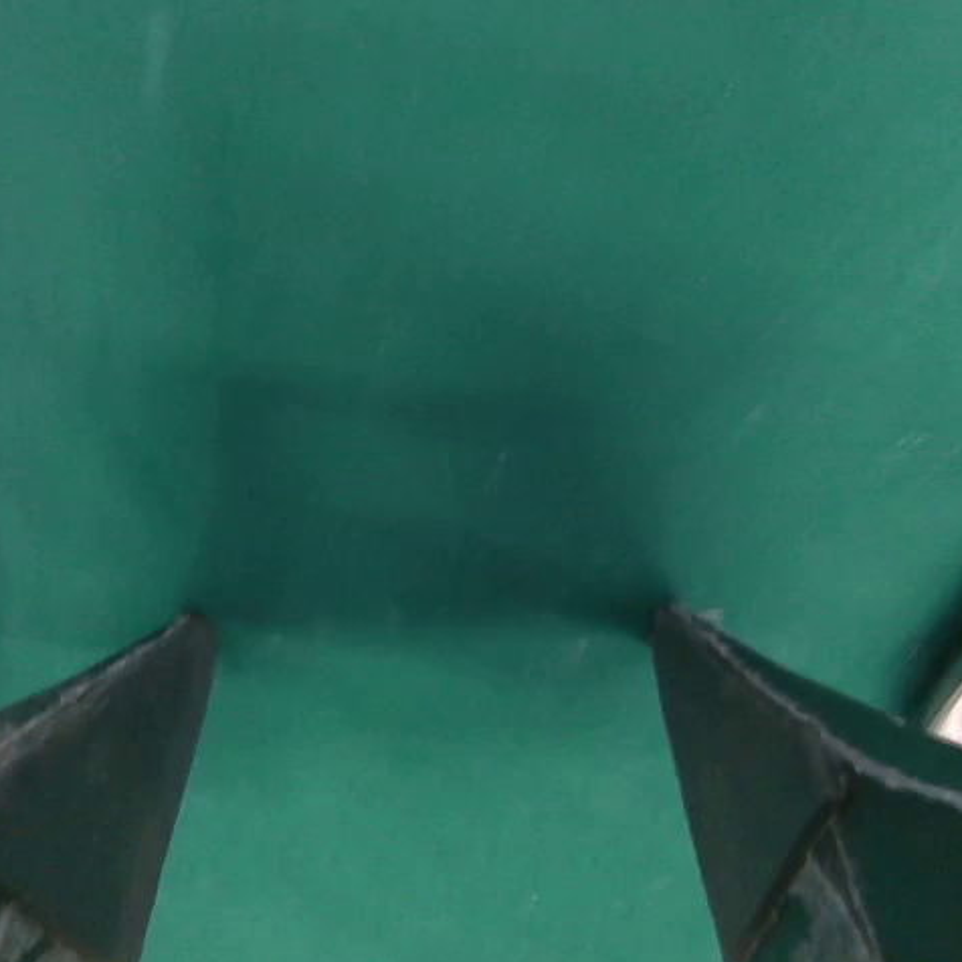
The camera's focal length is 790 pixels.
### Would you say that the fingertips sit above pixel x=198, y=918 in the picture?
yes

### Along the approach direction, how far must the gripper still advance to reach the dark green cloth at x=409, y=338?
approx. 16 millimetres

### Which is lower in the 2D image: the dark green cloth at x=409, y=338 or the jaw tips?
the jaw tips

